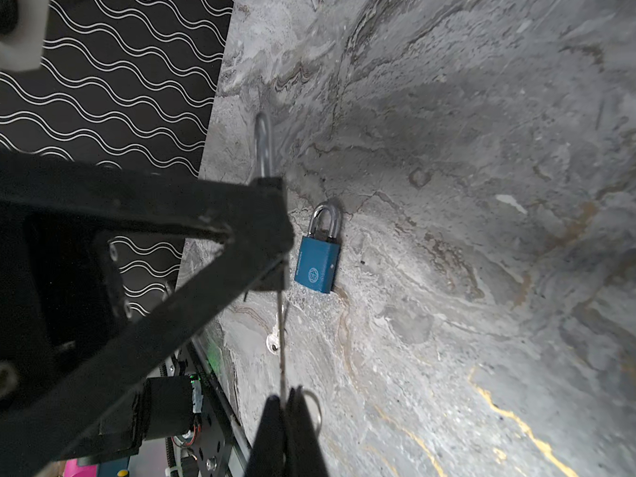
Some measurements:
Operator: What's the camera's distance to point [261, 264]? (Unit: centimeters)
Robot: Its depth is about 7.4 centimeters.
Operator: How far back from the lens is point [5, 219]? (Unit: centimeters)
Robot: Approximately 5.7 centimeters.
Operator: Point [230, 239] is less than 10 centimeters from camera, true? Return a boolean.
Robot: True
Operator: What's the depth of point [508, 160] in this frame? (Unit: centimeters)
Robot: Roughly 15.4 centimeters.
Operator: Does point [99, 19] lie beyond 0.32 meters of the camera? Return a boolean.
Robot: True
